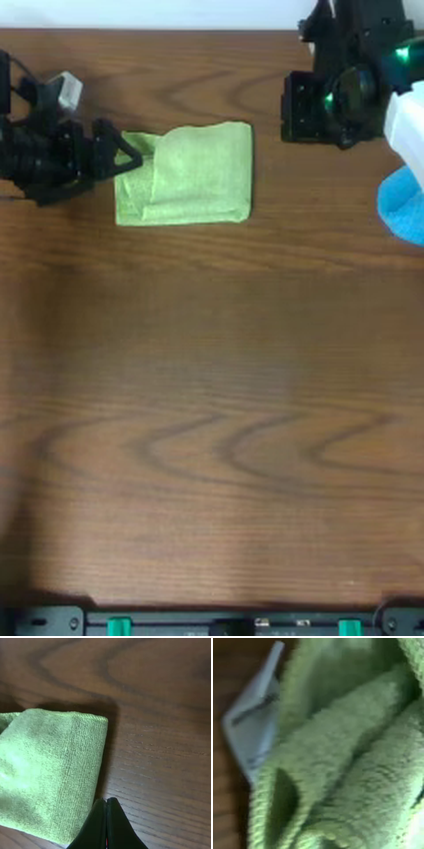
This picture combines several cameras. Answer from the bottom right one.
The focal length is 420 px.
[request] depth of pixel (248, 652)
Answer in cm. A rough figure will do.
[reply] ~12 centimeters.
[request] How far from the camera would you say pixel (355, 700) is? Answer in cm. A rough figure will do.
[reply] ~11 centimeters.
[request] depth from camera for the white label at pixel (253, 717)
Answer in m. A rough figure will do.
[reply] ~0.12 meters.
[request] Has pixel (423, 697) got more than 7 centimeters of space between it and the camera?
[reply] Yes.
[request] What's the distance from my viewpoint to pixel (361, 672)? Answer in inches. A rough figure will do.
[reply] ~5 inches.
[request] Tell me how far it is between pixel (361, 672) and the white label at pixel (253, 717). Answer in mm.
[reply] ~36 millimeters.
